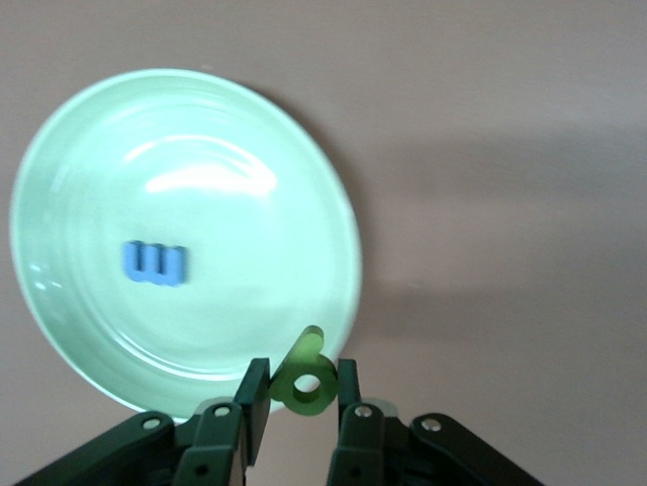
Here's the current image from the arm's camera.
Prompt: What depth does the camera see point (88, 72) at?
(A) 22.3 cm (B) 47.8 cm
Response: A

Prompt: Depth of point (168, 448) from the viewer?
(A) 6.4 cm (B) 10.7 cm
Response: B

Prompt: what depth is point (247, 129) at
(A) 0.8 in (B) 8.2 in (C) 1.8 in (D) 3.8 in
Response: B

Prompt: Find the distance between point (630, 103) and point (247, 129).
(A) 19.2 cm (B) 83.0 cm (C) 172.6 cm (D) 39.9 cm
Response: A

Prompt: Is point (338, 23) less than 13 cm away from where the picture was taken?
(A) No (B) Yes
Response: A

